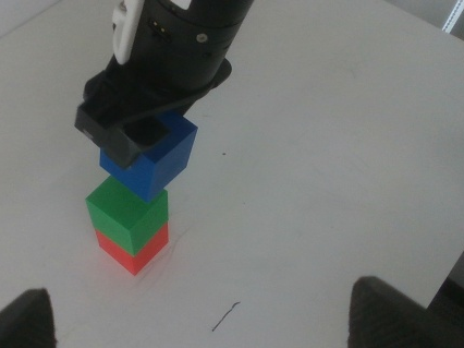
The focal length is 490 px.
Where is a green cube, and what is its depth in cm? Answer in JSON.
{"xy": [127, 218], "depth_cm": 41.0}
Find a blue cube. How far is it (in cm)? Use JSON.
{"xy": [159, 164], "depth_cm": 33.5}
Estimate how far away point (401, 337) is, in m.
0.091
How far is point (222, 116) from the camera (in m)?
0.611
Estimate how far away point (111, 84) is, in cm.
29.0
